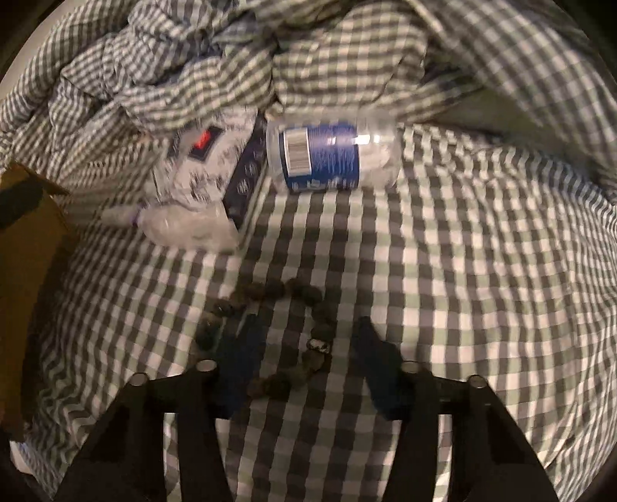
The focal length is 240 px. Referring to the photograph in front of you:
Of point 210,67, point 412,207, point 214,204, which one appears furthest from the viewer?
point 210,67

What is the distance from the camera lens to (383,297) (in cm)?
13.3

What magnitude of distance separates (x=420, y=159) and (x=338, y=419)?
20.8 cm

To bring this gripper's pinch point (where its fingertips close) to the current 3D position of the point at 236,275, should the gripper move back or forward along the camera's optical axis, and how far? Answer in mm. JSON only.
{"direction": "forward", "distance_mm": 22}

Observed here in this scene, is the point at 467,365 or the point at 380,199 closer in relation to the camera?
the point at 467,365

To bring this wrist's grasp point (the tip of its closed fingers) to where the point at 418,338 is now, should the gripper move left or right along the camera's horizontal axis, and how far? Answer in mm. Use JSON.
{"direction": "right", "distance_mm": 60}

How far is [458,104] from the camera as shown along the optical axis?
0.18m

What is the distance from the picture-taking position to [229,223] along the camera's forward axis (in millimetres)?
135

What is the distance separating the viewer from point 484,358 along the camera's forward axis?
0.10m

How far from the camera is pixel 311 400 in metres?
0.11

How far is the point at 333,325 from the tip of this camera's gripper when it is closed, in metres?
0.01

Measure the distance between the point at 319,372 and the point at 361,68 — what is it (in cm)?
25.4

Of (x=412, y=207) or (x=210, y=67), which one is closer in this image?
(x=412, y=207)

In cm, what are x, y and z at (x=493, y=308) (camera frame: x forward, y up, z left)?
(11.7, -3.2, -11.9)

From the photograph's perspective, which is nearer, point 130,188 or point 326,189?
point 326,189

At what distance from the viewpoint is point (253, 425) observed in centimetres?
10.2

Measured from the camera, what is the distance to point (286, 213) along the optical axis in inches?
6.72

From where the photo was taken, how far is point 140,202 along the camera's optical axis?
0.20 metres

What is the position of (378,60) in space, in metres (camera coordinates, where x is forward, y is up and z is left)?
(0.159, 0.187, -0.066)

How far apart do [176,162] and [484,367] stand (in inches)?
8.96

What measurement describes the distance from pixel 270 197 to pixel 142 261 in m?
0.12

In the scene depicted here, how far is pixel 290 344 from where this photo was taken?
0.416ft

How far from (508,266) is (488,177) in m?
0.09

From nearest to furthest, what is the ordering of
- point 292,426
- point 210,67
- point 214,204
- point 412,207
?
1. point 292,426
2. point 214,204
3. point 412,207
4. point 210,67

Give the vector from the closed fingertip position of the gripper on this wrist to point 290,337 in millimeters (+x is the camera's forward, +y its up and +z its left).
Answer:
(-1, -7, 11)

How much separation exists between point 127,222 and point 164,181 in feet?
0.32

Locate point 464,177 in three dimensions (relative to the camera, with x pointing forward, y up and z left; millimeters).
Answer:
(164, 70, -134)
